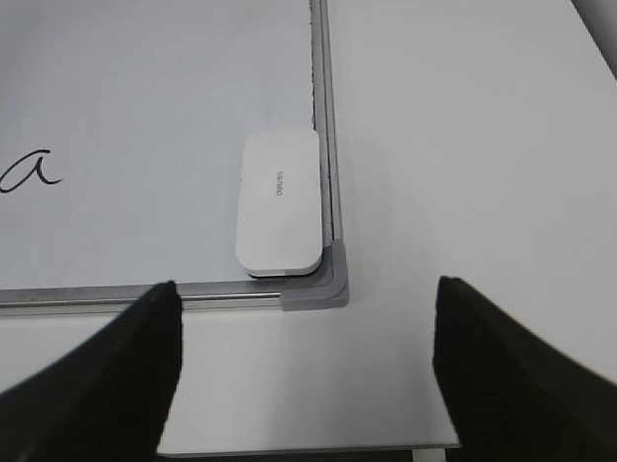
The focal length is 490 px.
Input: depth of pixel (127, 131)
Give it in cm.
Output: Looks like 44.6cm.
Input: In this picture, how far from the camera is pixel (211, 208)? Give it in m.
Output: 0.392m, roughly.
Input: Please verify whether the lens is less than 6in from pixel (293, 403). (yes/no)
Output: No
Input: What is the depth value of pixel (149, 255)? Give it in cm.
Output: Looks like 37.0cm.
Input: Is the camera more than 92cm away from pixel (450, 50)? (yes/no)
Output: No
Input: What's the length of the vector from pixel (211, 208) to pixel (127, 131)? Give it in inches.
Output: ~5.0in
